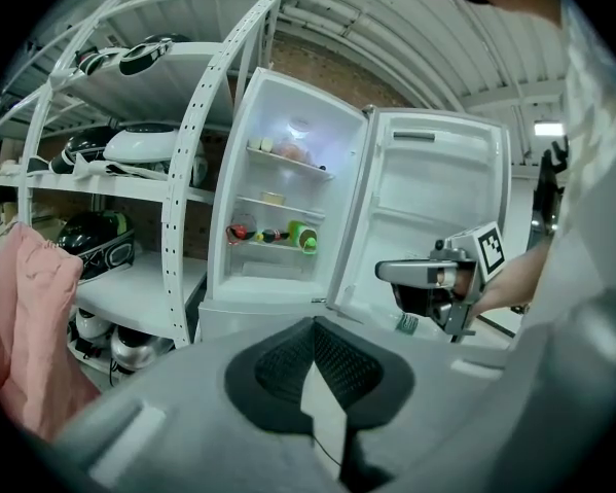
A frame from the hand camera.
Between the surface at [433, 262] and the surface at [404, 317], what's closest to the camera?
When the surface at [433, 262] and the surface at [404, 317] are compared by distance to the camera, the closer is the surface at [433, 262].
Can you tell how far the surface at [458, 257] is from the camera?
The range from the camera to the surface at [458, 257] is 15.4 centimeters.
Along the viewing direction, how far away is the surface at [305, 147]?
Measured from the camera, the surface at [305, 147] is 61.0 centimeters away.
